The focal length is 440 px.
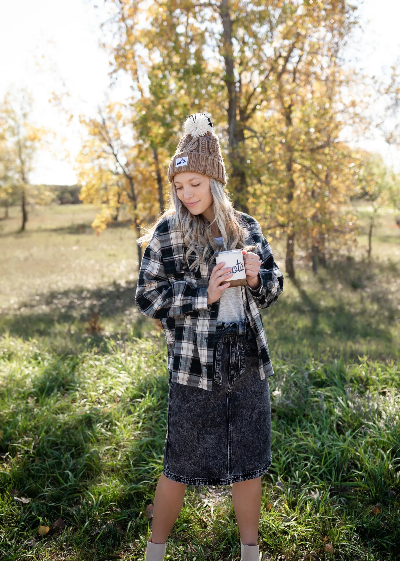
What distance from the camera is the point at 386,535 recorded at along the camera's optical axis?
242 centimetres

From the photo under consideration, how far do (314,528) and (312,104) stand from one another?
7.51 m

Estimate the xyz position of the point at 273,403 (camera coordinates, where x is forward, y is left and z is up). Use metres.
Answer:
(3.56, -0.60, -1.00)

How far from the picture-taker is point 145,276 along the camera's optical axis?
2008mm

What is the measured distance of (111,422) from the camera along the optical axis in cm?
355

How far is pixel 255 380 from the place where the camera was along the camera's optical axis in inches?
80.3

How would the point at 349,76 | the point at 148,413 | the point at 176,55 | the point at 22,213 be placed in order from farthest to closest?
the point at 22,213 > the point at 349,76 > the point at 176,55 > the point at 148,413

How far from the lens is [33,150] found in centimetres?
2864

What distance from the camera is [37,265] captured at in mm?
16328

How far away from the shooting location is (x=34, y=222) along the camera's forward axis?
109ft

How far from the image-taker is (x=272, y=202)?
8.00m

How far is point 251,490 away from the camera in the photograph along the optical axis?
204 cm

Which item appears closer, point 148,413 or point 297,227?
point 148,413

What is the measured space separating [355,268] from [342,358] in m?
11.2

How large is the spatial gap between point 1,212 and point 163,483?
1626 inches

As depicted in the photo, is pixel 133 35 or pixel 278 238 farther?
pixel 278 238

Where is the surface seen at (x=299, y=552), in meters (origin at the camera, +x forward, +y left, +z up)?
(2.35, -0.53, -1.45)

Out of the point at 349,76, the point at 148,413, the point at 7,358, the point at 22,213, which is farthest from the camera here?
the point at 22,213

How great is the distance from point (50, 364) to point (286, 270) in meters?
9.37

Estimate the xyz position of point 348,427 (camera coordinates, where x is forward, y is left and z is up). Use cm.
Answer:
(327, -110, -109)

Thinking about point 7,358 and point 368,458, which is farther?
point 7,358

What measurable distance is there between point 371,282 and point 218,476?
12.0 meters

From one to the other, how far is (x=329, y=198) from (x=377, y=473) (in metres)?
8.37
